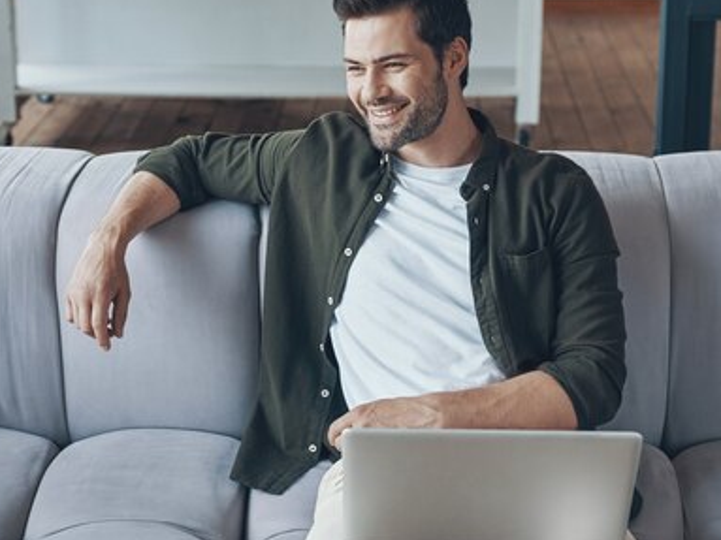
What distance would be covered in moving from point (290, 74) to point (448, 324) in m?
3.18

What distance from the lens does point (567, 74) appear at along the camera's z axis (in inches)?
241

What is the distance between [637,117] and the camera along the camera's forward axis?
5502 millimetres

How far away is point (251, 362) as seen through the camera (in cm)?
248

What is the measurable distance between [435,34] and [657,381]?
0.64 meters

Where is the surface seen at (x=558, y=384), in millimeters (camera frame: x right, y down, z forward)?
(264, 153, 2132)

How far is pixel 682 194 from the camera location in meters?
2.48

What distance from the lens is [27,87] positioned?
206 inches

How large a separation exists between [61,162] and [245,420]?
0.52m

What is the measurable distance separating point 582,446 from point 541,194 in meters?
0.54

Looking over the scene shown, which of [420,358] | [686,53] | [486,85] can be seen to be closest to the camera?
[420,358]

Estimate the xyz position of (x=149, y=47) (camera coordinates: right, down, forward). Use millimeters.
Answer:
(-706, -745, 5385)

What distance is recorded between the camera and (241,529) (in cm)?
229

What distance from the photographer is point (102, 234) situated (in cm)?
231

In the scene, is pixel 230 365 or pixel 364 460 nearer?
pixel 364 460

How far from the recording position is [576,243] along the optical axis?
2247 millimetres

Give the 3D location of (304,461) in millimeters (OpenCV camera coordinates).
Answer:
(-82, 281, 2351)

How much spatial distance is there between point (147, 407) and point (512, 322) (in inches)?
24.4

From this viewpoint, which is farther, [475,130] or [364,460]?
[475,130]

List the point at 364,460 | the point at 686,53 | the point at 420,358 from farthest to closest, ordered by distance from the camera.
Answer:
the point at 686,53 → the point at 420,358 → the point at 364,460

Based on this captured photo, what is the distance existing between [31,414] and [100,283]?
0.36 meters

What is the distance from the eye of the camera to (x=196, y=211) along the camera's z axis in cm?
246
